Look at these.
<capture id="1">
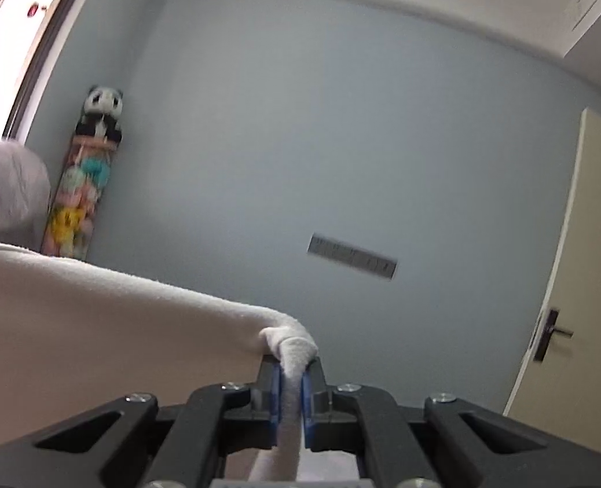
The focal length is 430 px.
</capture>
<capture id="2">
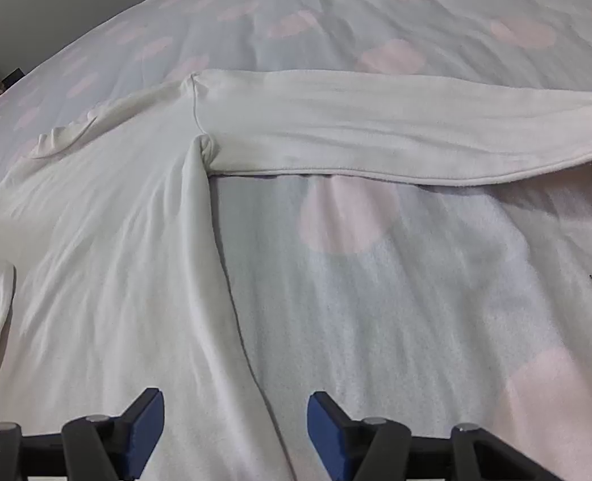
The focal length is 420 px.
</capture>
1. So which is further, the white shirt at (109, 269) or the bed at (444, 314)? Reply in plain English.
the white shirt
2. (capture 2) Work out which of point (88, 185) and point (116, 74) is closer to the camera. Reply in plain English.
Point (88, 185) is closer.
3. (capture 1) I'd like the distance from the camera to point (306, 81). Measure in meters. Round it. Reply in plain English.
Maybe 2.2 m.
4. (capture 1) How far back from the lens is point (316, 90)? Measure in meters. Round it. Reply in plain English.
About 2.1 m.
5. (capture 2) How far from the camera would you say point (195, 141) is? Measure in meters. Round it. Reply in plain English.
Estimated at 0.4 m.
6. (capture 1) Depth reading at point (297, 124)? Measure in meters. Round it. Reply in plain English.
Roughly 2.1 m.
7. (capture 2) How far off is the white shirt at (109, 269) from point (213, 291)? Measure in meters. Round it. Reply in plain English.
Around 0.1 m.
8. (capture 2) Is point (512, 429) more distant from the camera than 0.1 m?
Yep
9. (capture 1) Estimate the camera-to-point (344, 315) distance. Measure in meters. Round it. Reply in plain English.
Looks like 2.0 m.
